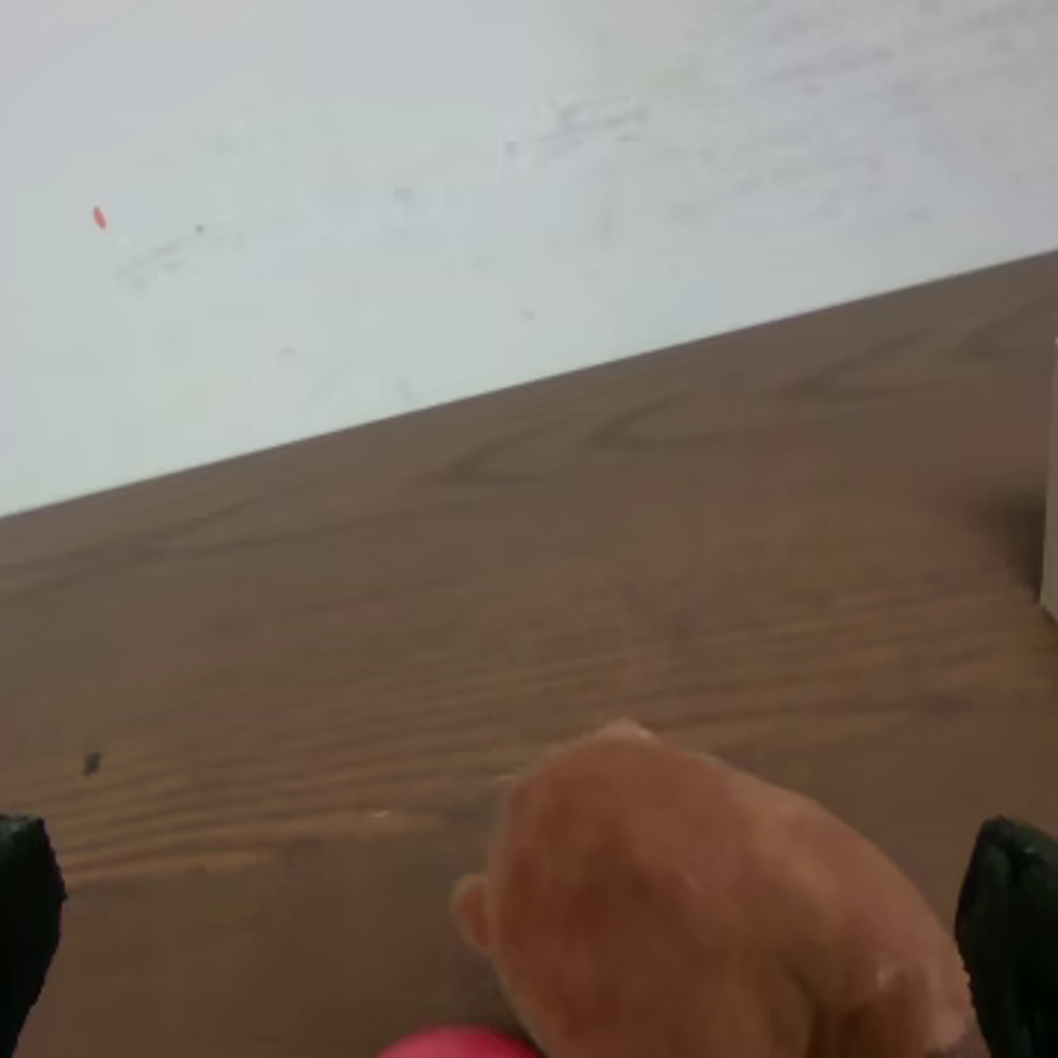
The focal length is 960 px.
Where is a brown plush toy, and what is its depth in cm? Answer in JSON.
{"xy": [700, 927], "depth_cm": 17.9}
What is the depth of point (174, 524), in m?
0.567
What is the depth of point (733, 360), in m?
0.570
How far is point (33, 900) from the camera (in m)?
0.093
